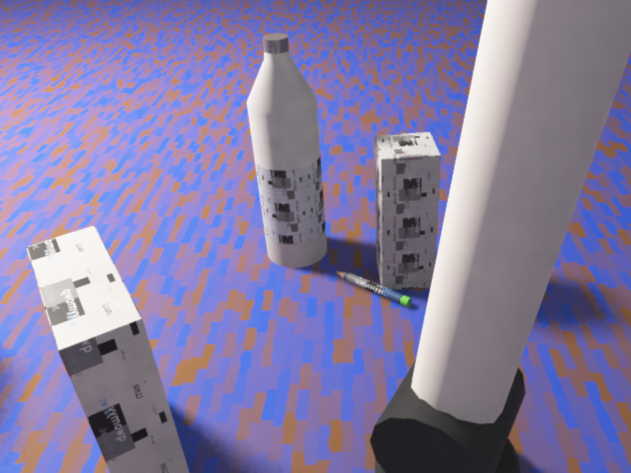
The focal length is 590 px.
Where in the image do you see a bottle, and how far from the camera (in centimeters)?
[287, 158], 75.0 centimeters

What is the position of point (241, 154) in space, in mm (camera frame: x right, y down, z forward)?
(-144, -161, 1169)

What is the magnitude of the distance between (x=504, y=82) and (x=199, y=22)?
195.8 cm

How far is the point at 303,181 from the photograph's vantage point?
0.774m

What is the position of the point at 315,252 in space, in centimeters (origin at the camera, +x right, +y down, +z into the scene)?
(0.0, 2.3, 84.2)

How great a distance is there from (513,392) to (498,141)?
260mm

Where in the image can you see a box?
[106, 354]

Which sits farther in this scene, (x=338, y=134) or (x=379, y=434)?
(x=338, y=134)

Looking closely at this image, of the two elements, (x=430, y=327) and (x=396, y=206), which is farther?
(x=396, y=206)

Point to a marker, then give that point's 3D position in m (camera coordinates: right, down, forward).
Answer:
[376,288], at (0.080, 0.069, 0.775)

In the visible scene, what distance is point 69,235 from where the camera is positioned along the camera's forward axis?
54.5cm

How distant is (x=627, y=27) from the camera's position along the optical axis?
26.8 cm

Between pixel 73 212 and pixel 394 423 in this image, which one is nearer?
pixel 394 423

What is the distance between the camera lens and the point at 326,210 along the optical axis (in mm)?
970

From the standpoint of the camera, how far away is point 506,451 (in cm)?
52.8

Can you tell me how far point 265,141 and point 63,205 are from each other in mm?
480

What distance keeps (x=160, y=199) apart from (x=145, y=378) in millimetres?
611

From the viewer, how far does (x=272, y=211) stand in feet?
2.631

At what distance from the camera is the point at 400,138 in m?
0.722

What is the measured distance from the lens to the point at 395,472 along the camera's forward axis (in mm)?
488
